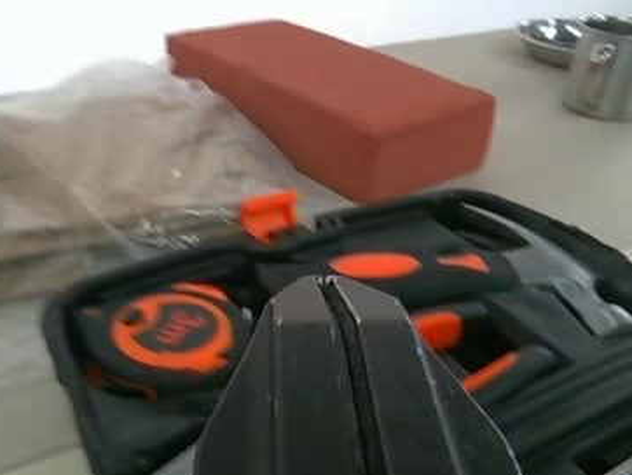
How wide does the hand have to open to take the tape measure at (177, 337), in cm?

5.9 cm

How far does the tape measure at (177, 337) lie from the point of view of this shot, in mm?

253 mm

